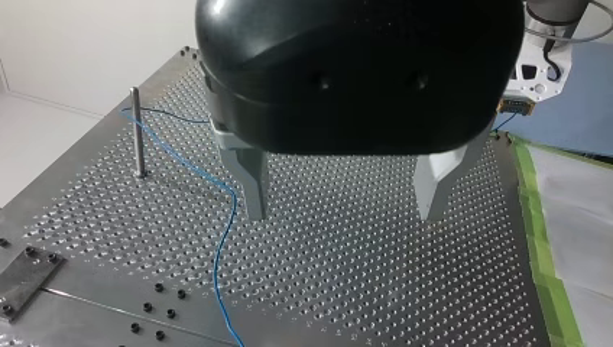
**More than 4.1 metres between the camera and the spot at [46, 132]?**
no

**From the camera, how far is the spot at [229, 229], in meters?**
0.634 metres

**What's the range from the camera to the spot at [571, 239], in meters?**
0.809 metres

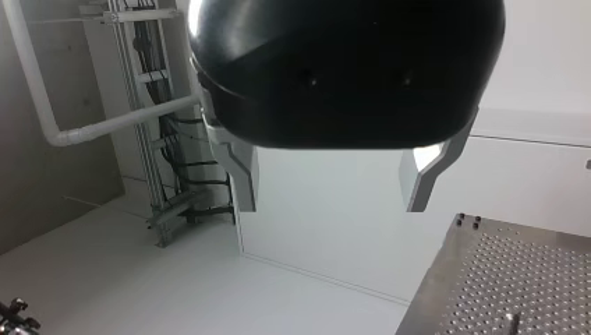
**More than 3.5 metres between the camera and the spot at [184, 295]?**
no

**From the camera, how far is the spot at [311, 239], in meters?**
1.699 metres

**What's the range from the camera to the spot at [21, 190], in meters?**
2.138 metres

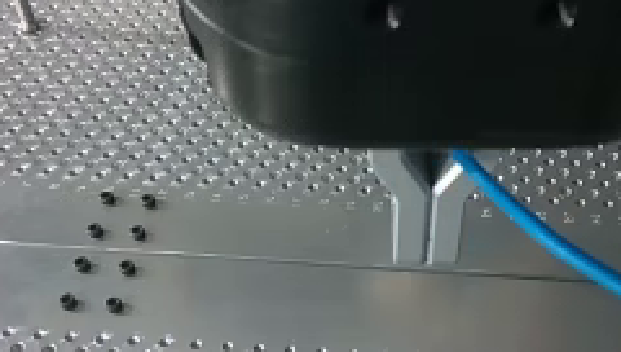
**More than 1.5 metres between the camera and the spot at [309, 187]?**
no

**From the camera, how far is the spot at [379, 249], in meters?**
0.550 metres

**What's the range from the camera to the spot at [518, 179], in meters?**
0.591 metres

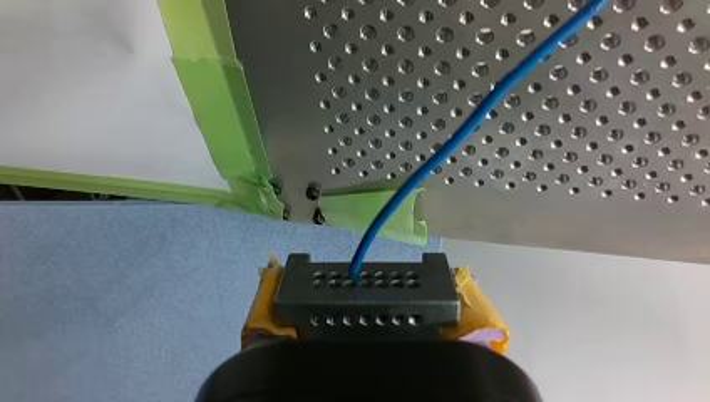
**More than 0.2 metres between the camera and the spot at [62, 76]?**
yes

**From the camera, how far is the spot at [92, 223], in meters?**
0.476 metres

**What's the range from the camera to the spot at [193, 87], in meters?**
0.333 metres

